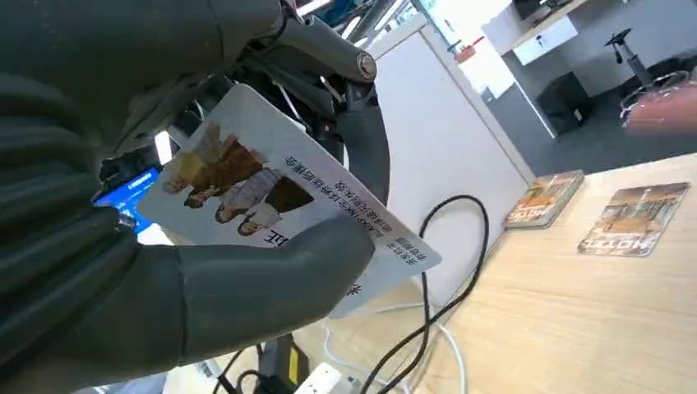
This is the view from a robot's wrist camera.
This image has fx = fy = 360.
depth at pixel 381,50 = 38.0cm
